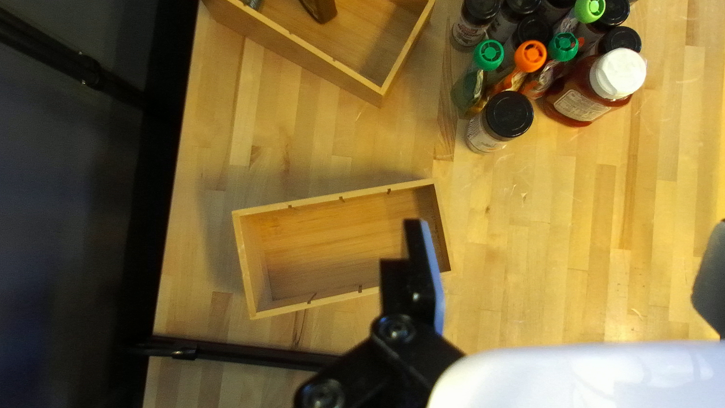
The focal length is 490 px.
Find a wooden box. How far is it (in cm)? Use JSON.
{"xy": [315, 242], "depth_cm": 67.0}
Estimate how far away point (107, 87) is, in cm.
76.8
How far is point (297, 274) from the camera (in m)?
0.67
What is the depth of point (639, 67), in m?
0.54
